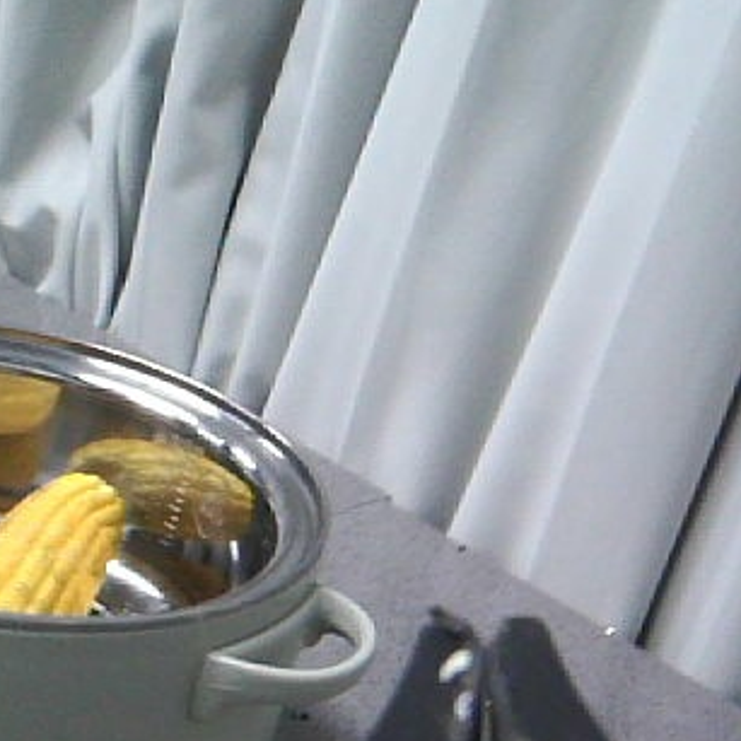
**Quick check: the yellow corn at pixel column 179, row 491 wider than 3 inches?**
No

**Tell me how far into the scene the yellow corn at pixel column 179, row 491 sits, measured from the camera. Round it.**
53 centimetres

